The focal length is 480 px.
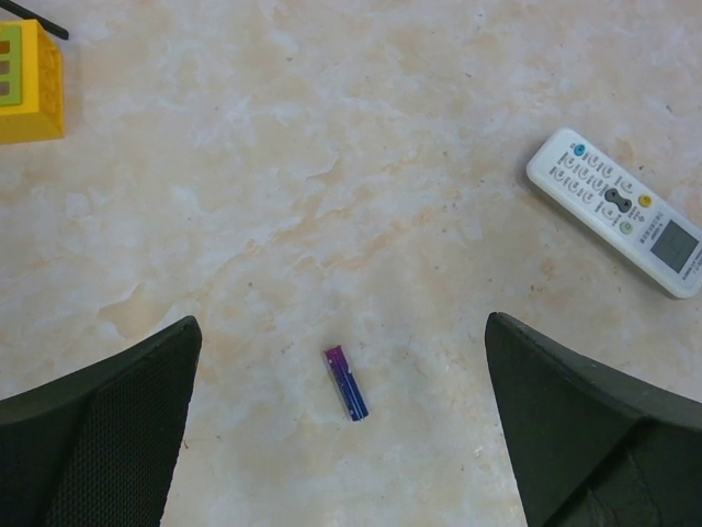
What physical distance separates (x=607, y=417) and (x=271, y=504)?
0.223 metres

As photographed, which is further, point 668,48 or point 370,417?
point 668,48

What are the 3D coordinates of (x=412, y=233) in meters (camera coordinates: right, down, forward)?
(0.040, -0.020, 0.309)

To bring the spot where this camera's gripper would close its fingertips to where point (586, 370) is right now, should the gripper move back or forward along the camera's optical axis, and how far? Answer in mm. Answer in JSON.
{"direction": "back", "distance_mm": 50}

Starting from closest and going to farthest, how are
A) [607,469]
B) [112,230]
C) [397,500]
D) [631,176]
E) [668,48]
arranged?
[607,469] → [397,500] → [112,230] → [631,176] → [668,48]

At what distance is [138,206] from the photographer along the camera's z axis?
29.4 cm

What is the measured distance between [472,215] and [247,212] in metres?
0.148

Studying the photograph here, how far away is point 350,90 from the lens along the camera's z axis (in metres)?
0.333

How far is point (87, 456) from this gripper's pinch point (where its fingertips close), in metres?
0.083

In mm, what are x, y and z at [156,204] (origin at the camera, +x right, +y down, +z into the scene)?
(-123, -37, 296)

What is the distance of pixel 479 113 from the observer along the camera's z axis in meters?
0.339

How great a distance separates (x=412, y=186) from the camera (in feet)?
1.044

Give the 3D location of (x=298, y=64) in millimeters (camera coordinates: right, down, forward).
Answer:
(-37, -141, 334)

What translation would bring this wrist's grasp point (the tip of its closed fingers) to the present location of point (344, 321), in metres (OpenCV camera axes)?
(-0.002, 0.016, 0.140)

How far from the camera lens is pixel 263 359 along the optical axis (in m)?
0.278

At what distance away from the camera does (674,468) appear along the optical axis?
0.067 m

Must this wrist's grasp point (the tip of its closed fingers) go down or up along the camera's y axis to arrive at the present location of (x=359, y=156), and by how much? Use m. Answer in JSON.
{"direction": "up", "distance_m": 0.091}

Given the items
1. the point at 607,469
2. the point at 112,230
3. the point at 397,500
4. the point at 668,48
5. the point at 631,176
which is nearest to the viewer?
the point at 607,469

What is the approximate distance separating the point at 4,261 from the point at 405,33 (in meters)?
0.308

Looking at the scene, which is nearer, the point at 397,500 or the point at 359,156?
the point at 397,500

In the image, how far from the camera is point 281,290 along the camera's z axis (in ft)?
0.952

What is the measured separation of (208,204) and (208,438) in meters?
0.140

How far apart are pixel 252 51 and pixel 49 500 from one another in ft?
1.062

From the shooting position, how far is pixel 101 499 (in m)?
0.084

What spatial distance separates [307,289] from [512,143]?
0.179m

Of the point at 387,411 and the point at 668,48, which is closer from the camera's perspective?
the point at 387,411

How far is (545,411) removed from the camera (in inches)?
4.22
